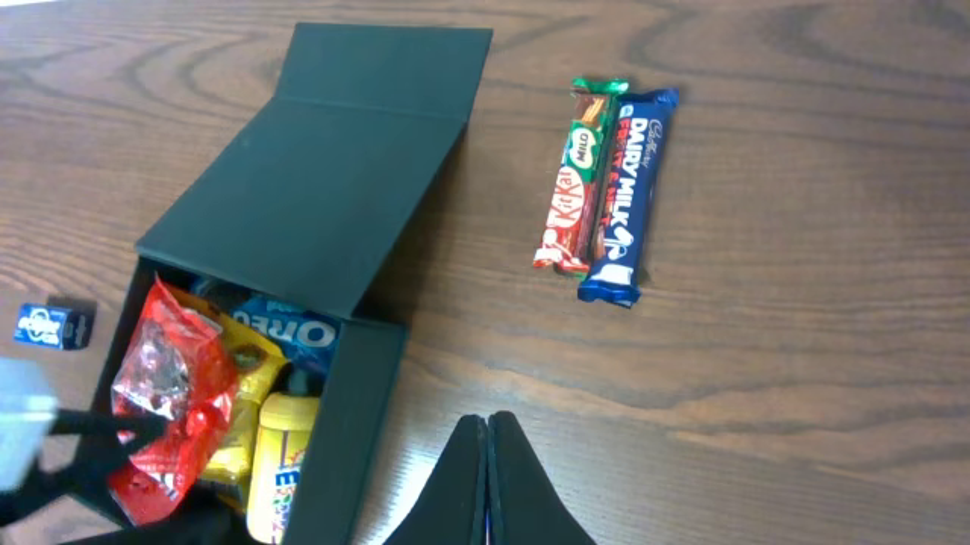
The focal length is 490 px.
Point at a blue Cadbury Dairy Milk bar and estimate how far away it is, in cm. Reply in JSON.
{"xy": [644, 115], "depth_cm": 31.7}
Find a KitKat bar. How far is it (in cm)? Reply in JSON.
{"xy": [564, 247], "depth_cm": 32.0}
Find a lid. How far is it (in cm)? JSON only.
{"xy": [284, 224], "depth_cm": 34.8}
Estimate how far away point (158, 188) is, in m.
0.486
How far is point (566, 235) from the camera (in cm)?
32.0
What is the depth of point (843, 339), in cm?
27.8
